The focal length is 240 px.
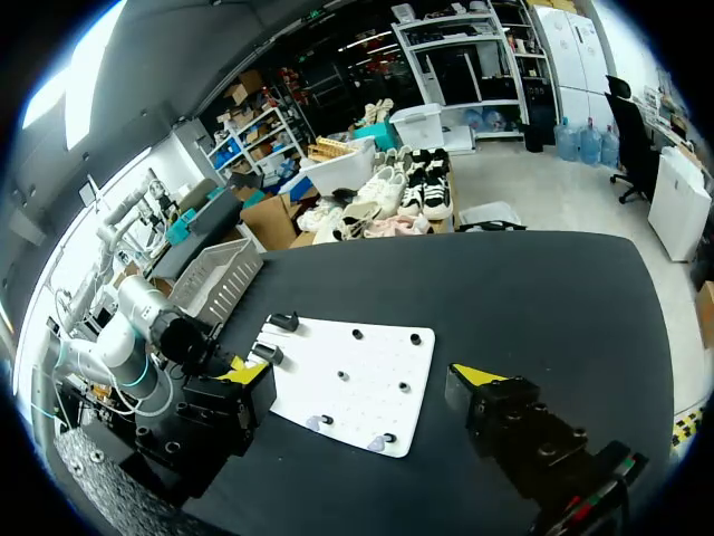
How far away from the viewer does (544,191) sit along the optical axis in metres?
1.417

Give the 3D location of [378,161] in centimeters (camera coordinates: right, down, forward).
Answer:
(9.2, -64.6, 116.0)

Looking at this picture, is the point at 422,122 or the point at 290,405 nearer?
the point at 290,405

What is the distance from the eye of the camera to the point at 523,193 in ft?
4.935

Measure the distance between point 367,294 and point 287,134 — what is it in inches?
144.48

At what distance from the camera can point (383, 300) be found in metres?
0.350

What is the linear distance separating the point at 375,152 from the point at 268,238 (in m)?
0.993

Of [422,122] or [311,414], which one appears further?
[422,122]

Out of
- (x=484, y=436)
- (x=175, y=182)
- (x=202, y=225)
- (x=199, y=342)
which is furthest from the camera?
(x=175, y=182)

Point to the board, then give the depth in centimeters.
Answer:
(368, 412), 23.8 centimeters

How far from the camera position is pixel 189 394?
2.15 inches

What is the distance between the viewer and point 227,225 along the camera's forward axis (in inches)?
52.43

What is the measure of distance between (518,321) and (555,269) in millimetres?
109

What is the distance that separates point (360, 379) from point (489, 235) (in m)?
0.303

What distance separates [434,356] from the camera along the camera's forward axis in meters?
0.261

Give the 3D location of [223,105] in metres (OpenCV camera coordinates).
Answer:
(-2.761, -3.500, 3.114)

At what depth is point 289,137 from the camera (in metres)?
3.040

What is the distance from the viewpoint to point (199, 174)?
3702 mm
